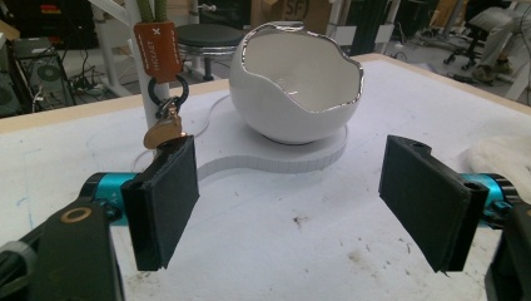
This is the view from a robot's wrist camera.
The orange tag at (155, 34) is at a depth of 169 millimetres.
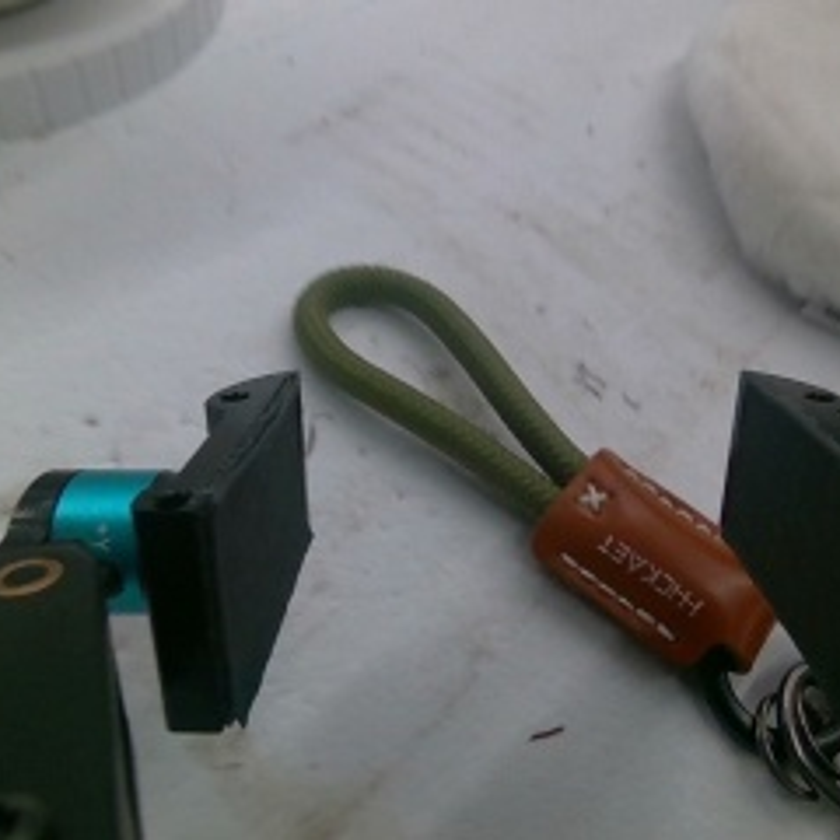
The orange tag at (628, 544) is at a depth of 122 millimetres.
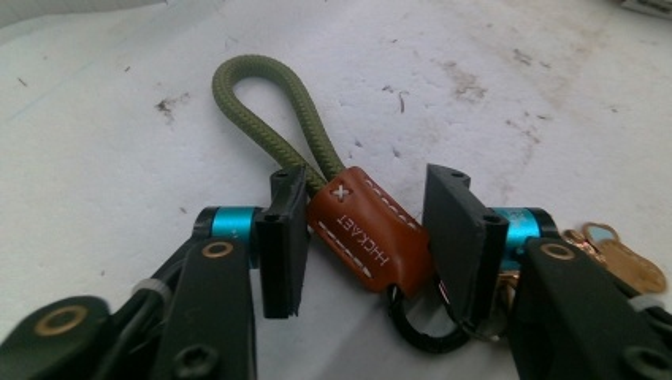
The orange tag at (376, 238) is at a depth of 90 millimetres.
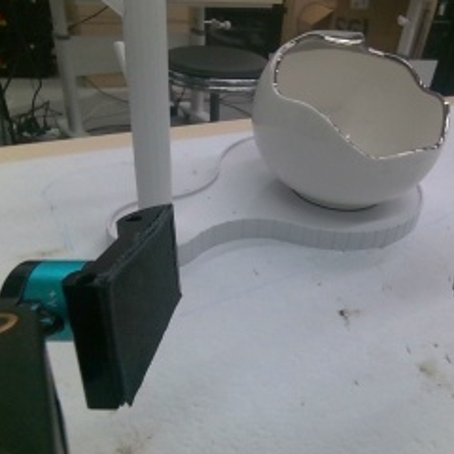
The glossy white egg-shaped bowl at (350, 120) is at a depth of 341 millimetres.
